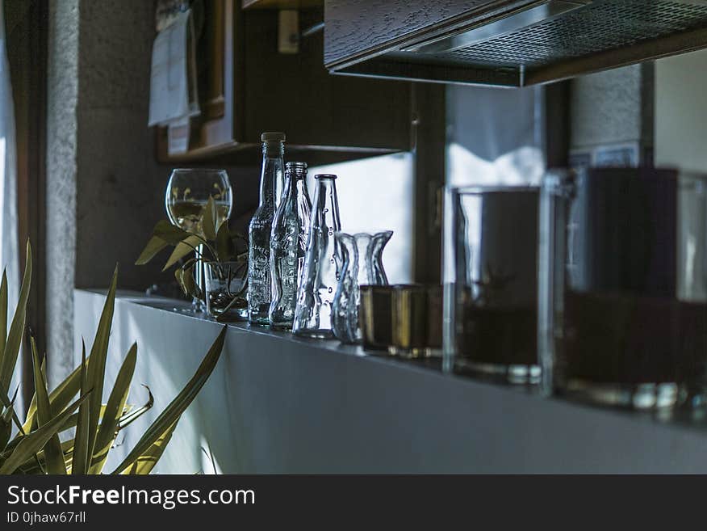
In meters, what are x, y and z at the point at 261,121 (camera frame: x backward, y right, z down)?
(-1.90, -0.19, -0.30)

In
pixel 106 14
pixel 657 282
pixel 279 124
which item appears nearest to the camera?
pixel 657 282

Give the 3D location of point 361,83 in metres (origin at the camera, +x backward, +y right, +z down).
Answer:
(-1.99, 0.02, -0.39)

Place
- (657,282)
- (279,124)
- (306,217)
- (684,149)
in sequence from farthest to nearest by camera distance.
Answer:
(684,149)
(279,124)
(306,217)
(657,282)

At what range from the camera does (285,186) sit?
1.17 m

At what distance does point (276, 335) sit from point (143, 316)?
1.92 ft

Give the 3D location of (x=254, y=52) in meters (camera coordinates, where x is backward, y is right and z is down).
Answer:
(-1.89, -0.20, -0.44)

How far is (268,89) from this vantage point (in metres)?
1.89

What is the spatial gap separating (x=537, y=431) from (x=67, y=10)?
214cm

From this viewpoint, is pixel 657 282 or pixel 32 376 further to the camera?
pixel 32 376

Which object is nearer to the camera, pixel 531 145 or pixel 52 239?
pixel 52 239

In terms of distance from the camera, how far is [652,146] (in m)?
3.05

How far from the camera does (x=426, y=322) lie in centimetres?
80

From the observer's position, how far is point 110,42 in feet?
7.80

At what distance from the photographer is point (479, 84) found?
129cm

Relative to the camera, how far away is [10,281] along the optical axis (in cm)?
258

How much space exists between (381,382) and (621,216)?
11.3 inches

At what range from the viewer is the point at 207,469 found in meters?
1.25

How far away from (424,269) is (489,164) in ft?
1.67

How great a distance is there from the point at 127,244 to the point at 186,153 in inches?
14.3

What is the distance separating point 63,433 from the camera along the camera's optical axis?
2.55 metres

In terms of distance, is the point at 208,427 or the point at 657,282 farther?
the point at 208,427

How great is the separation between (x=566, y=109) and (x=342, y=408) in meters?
2.78
